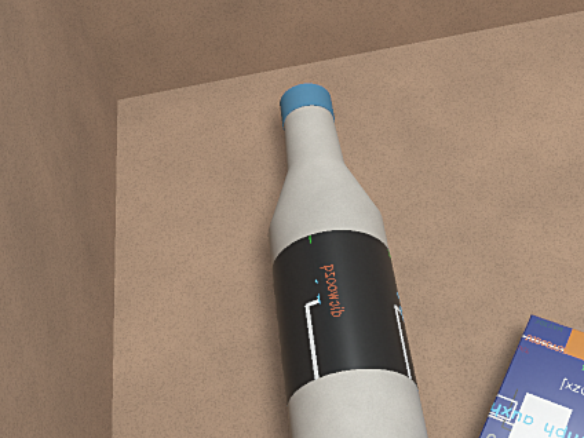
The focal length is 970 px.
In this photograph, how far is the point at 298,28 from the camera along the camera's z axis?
1.958ft

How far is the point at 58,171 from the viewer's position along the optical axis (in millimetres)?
473

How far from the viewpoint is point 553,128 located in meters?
0.558

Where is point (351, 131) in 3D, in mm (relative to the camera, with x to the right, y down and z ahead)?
(36, -53, 581)

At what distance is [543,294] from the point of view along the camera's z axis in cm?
49.6

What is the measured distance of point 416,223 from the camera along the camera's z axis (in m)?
0.534

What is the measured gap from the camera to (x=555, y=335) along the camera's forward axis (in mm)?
452

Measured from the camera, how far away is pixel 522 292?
49.8 centimetres

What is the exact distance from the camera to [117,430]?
489 mm

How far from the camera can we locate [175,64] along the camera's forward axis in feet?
2.001
